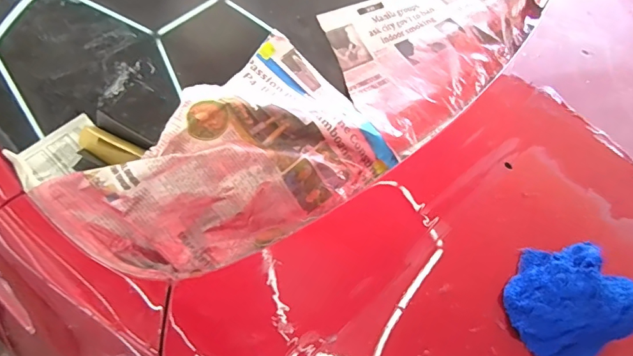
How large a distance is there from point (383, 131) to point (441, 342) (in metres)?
0.291

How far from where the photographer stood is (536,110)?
0.738 meters

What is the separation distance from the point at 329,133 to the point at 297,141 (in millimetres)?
45

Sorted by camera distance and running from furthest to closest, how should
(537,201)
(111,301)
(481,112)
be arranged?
1. (481,112)
2. (537,201)
3. (111,301)

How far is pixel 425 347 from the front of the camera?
1.639 feet

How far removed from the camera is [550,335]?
50.4 cm

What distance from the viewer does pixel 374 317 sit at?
0.506m

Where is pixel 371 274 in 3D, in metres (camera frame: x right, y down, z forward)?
(0.067, 0.116, 0.533)

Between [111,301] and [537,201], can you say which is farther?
[537,201]

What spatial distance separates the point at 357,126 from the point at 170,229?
27.8 centimetres

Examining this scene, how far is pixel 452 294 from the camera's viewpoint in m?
0.535

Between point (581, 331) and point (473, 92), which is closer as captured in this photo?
point (581, 331)

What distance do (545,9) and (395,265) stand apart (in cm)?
75.1

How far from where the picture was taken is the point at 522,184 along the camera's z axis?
25.39 inches

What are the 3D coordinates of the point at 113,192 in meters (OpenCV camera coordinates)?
(-0.224, 0.016, 0.503)

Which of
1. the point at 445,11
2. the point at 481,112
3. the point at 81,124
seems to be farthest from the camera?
the point at 445,11

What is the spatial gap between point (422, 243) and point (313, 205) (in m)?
0.149

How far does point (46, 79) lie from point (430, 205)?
1.631 feet

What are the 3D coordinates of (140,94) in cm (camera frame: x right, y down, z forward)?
(-22.0, -10.6, 56.9)

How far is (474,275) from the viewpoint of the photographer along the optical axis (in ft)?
1.806

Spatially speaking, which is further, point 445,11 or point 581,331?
point 445,11

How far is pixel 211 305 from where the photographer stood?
0.491 metres

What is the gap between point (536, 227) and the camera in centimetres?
60.2
